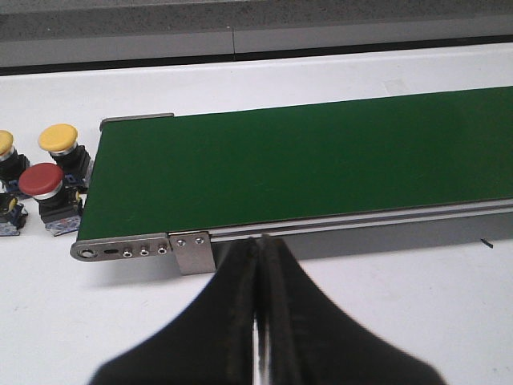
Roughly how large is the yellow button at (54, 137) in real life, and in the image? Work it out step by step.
Physical span ≈ 3.7 cm
Edges: (38, 137), (76, 137)
Span in pixels = 76 - 38 = 38 px
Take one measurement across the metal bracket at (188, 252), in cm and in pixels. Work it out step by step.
Physical span ≈ 3.3 cm
Edges: (174, 254), (211, 250)
Span in pixels = √((211 - 174)² + (254 - 250)²) = 37 px
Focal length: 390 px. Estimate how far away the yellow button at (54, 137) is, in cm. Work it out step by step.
Distance from the camera = focal length × physical span / span in pixels = 390 × 3.7 / 38 = 38.0 cm
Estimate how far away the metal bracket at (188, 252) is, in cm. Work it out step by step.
Distance from the camera = focal length × physical span / span in pixels = 390 × 3.3 / 37 = 34.8 cm
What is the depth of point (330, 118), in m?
0.422
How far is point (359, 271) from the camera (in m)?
0.382
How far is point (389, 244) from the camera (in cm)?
40.0
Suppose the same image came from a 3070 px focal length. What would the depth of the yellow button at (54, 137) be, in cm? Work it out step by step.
Distance from the camera = focal length × physical span / span in pixels = 3070 × 3.7 / 38 = 298.9 cm
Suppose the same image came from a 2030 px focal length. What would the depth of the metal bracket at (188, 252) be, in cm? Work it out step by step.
Distance from the camera = focal length × physical span / span in pixels = 2030 × 3.3 / 37 = 181.1 cm
